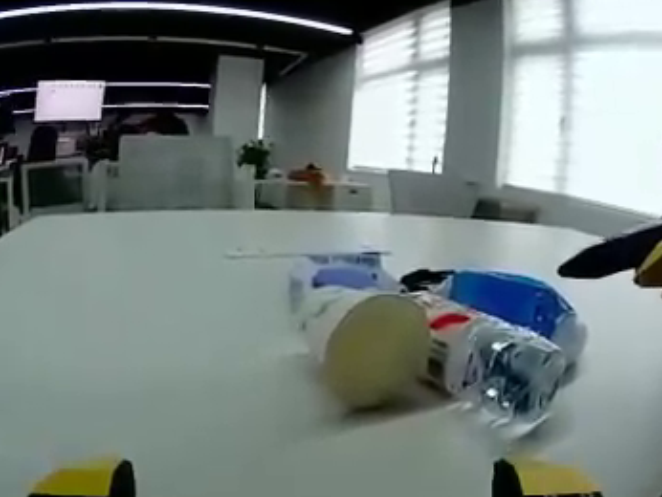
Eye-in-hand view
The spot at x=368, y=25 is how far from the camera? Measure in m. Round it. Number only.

4.4

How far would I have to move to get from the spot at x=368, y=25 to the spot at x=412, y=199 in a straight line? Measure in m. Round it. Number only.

3.5

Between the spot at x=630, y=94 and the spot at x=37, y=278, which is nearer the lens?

spot at x=37, y=278

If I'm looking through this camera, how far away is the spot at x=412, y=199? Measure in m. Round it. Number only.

2.0

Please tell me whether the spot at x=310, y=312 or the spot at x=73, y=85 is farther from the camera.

spot at x=73, y=85

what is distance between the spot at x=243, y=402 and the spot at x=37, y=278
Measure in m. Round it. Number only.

0.4

